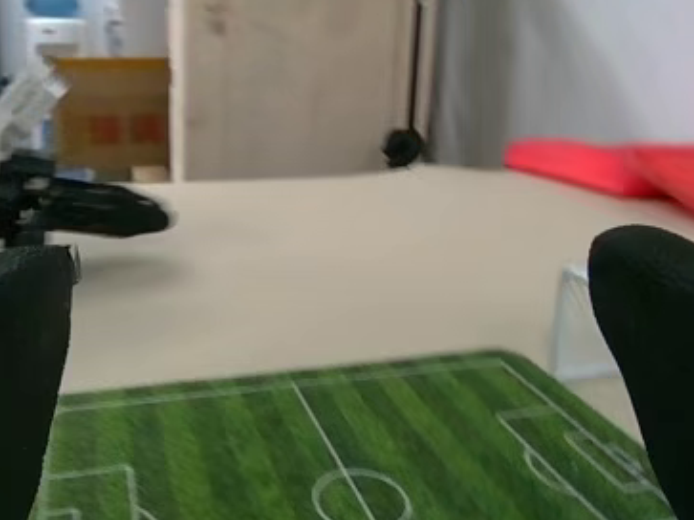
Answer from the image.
Q: Taking depth into account, what's the distance between the surface at <616, 209> and the surface at <423, 450> (m)?
A: 0.478 m
Q: Between the surface at <60, 291> and the surface at <98, 461>, which is at greater depth?
A: The surface at <98, 461>
Q: Would the surface at <601, 167> be farther from the viewpoint than the surface at <423, 450>?
A: Yes
Q: Estimate how far the surface at <60, 291> lies from the surface at <98, 461> in the physical scene. (in m)
A: 0.196 m
Q: Between the surface at <616, 209> and the surface at <650, 247>, what's closest to the camera?
A: The surface at <650, 247>
Q: Judging from the image, how far is the surface at <650, 247> from the surface at <343, 404> (m)?
A: 0.244 m
Q: please estimate depth for the surface at <343, 404>
(in m)
A: 0.322 m
